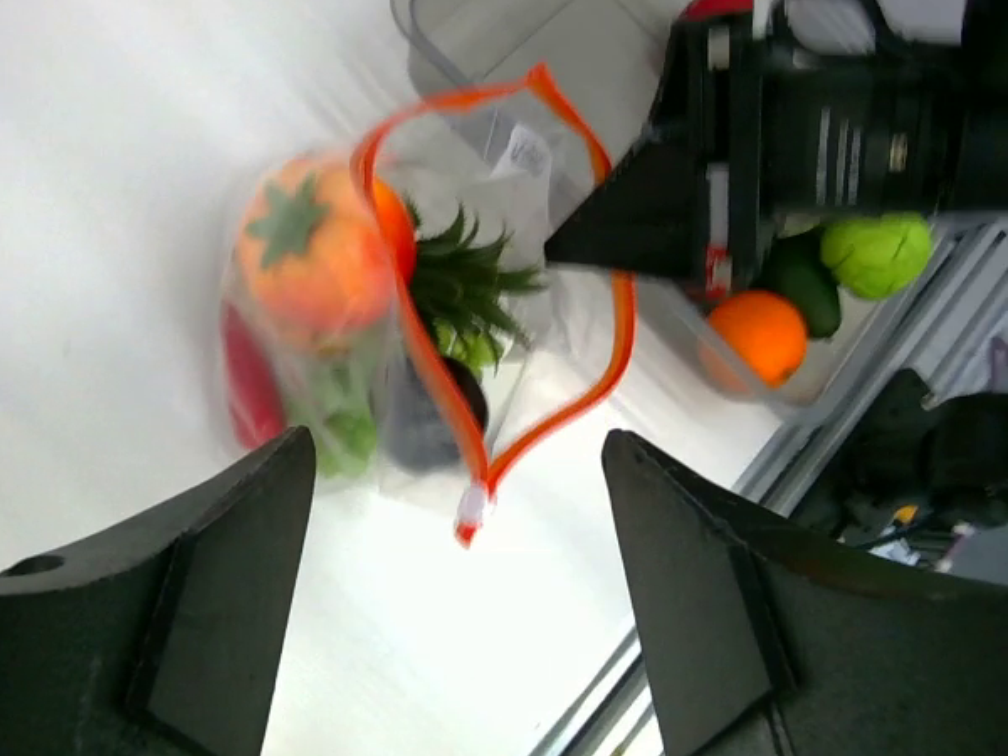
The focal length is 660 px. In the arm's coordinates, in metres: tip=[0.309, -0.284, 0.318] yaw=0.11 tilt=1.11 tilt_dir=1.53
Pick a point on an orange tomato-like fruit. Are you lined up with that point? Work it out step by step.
Orange tomato-like fruit: pixel (311, 257)
Where the gripper would land if lowered straight down: (335, 487)
Error right in the picture ≈ -0.032 m
Error up in the picture ≈ 0.089 m
Picture right, in the arm's axes = (cos(yaw), sin(yaw)) = (cos(0.11), sin(0.11)) = (0.994, 0.110)
Picture up, in the arm's axes = (-sin(yaw), cos(yaw)) = (-0.110, 0.994)
Move = error right · picture right + error up · picture up = -0.032 · (0.994, 0.110) + 0.089 · (-0.110, 0.994) = (-0.042, 0.085) m
Target = tip + move = (0.309, -0.284) + (-0.042, 0.085) = (0.267, -0.199) m
Distance to move = √((-0.042)² + 0.085²) = 0.095 m
Lined up (within 0.02 m)? 0.095 ≥ 0.02, so no
